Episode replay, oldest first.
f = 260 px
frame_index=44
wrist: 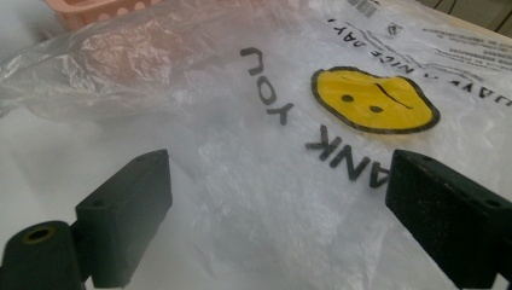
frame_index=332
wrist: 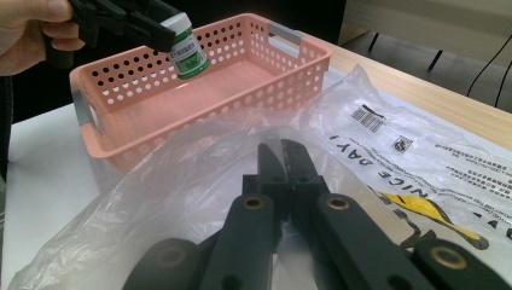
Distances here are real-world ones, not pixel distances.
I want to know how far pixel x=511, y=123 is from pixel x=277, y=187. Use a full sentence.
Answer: distance from pixel x=511, y=123 to pixel x=277, y=187 is roughly 42.5 cm
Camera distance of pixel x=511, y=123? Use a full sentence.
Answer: From the lens, pixel x=511, y=123 is about 34.4 cm away.
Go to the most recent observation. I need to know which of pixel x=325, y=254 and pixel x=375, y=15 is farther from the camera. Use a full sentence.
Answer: Between pixel x=375, y=15 and pixel x=325, y=254, the one that lies farther from the camera is pixel x=375, y=15.
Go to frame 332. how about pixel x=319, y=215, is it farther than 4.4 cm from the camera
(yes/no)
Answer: Yes.
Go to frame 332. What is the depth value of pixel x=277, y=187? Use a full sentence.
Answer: From the look of it, pixel x=277, y=187 is 8.1 cm from the camera.
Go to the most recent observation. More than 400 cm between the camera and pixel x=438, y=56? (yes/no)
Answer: No.
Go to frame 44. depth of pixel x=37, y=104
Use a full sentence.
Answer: Pixel x=37, y=104 lies at roughly 23.8 cm from the camera.
